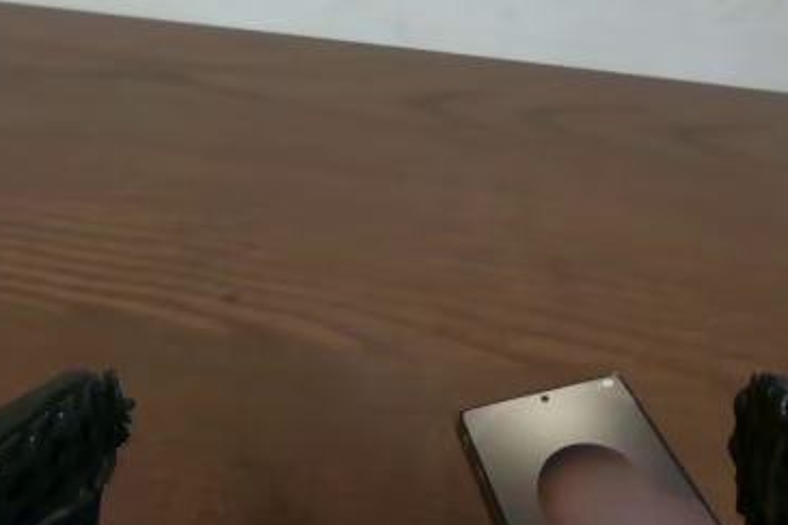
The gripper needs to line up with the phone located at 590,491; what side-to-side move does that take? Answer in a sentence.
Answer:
The sideways correction needed to align the end effector with the phone located at 590,491 is 5.9 centimeters to the right.
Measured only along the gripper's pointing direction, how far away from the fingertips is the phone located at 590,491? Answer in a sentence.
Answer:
Along the tool axis, the phone located at 590,491 sits beyond the tool tip by 10.7 centimeters.
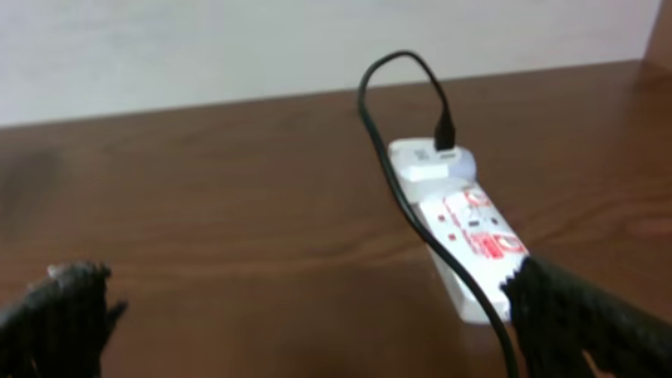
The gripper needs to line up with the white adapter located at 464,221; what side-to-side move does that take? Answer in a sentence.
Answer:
The sideways correction needed to align the end effector with the white adapter located at 464,221 is 12.9 centimeters to the right.
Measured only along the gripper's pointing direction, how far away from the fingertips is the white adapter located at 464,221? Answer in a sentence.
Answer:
Along the tool axis, the white adapter located at 464,221 sits beyond the tool tip by 20.0 centimeters.
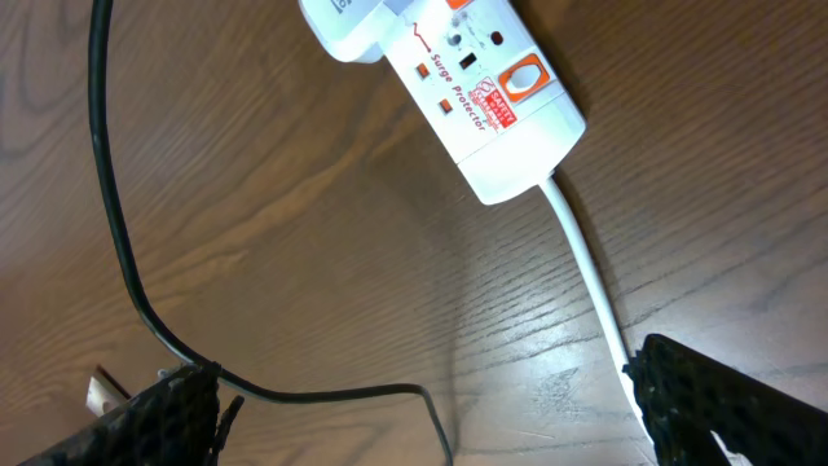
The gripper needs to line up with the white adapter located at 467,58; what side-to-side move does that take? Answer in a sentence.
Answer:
The sideways correction needed to align the end effector with the white adapter located at 467,58 is 2.8 centimeters to the right.
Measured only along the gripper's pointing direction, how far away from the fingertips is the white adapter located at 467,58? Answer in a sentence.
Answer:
Along the tool axis, the white adapter located at 467,58 sits beyond the tool tip by 15.8 centimeters.
